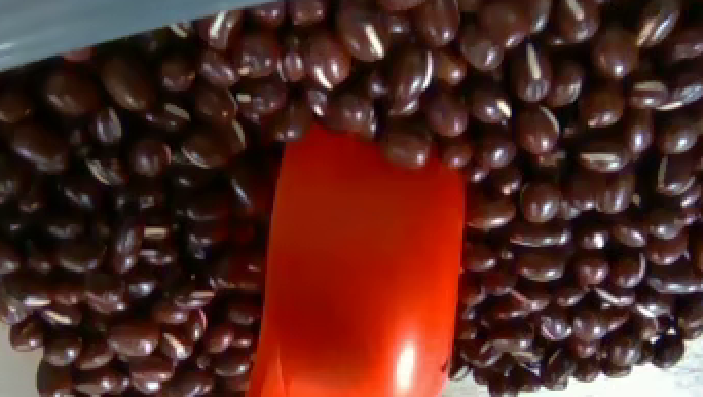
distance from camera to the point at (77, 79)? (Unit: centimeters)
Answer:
8.4 cm
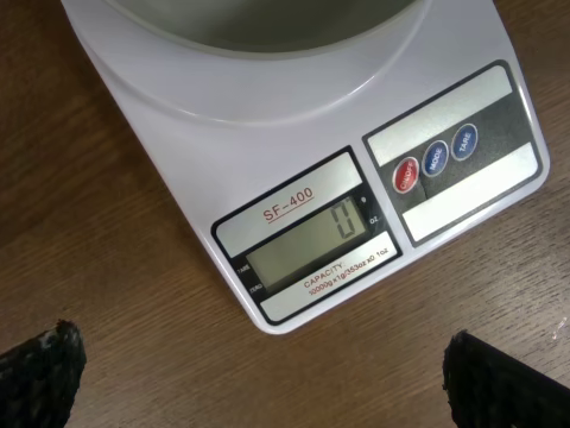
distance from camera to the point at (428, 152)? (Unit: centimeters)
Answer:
16.7 cm
